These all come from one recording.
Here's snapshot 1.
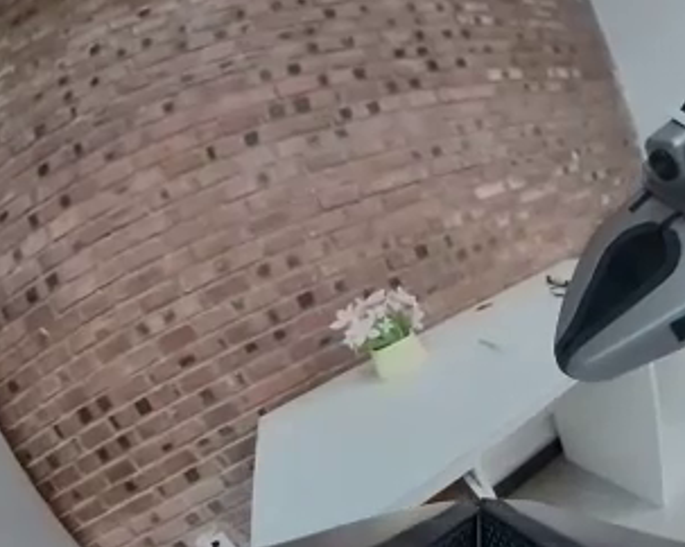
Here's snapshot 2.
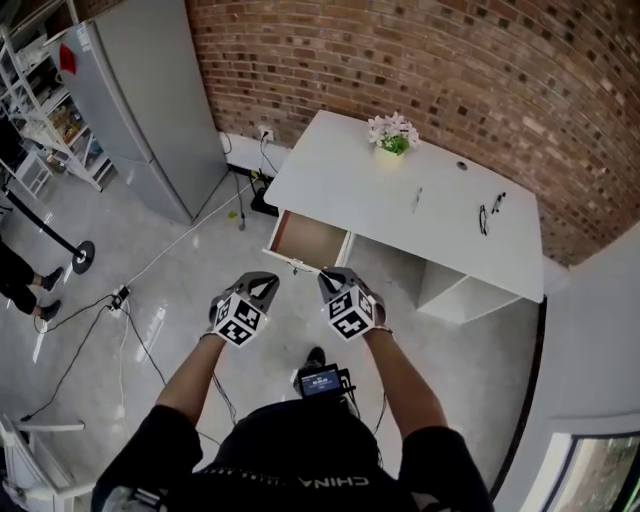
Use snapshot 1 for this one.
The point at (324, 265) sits 104.1 centimeters from the camera.
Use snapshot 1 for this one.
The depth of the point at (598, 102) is 122.7 centimeters.
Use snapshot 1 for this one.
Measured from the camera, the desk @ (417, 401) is 62.4 centimeters away.
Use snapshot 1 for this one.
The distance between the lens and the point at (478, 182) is 112.1 centimeters.
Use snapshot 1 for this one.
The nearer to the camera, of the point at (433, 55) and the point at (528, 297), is the point at (528, 297).
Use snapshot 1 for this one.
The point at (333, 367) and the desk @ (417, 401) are 44.1 centimeters apart.
